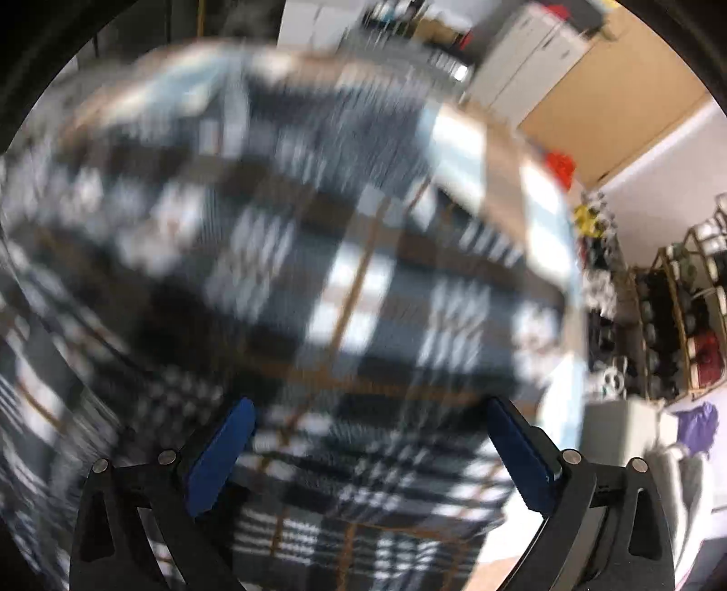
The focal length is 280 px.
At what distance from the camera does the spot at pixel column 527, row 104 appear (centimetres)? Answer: It's 76.0 centimetres away.
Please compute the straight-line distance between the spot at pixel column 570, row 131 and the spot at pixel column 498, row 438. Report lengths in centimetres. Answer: I'd say 187.6 centimetres.
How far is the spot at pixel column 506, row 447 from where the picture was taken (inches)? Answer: Estimated at 3.5 inches.
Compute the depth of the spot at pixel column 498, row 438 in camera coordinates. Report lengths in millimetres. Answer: Approximately 97 millimetres.
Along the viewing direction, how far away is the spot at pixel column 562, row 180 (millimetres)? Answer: I'd estimate 1091 millimetres.
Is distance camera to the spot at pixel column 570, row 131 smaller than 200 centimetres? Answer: Yes
